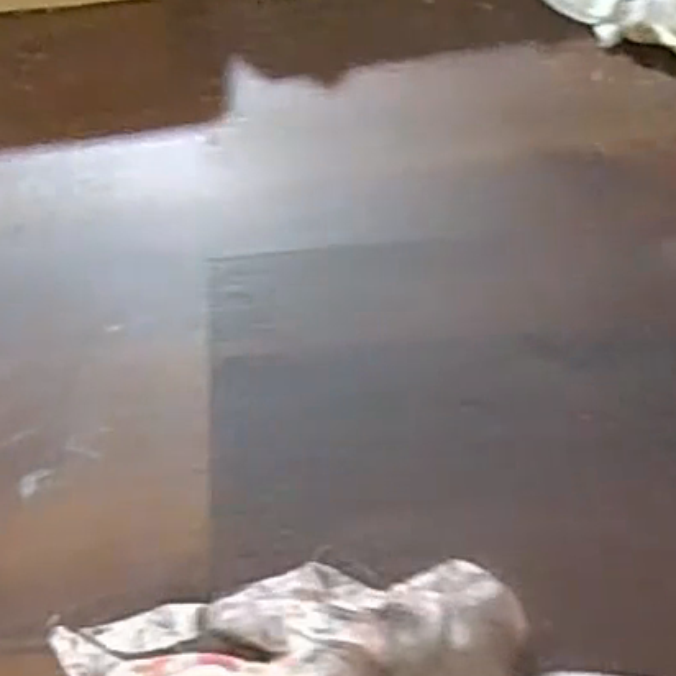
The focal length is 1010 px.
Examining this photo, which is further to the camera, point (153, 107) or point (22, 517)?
point (153, 107)

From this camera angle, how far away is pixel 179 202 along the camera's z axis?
21.48 inches

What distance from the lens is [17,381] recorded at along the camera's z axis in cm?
52.0

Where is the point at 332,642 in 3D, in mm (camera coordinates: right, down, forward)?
(-1, 82, 285)

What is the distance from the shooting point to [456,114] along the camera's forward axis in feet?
1.818

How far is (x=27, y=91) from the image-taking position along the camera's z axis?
23.06 inches

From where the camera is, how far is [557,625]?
1.284 ft

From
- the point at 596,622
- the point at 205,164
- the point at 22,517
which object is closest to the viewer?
the point at 596,622

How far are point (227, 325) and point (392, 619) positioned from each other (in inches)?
5.95

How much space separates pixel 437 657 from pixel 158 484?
9.29 inches

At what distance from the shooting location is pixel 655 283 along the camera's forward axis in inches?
16.24

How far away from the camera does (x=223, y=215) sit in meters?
0.540

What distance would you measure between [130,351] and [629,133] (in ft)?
0.945

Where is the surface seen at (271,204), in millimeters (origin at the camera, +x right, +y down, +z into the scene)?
(-35, -72, 540)

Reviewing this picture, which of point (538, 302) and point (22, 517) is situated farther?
point (22, 517)

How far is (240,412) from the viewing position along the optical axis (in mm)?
398

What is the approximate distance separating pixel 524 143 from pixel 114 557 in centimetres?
29.6

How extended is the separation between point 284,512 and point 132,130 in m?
0.269

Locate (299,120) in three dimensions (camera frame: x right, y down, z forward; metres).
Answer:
(-0.022, -0.122, 0.560)

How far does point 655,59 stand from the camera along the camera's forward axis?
0.544 meters

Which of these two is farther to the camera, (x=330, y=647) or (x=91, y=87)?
(x=91, y=87)

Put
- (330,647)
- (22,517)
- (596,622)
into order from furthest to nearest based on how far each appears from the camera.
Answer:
(22,517) → (596,622) → (330,647)

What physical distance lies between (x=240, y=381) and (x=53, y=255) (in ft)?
0.619
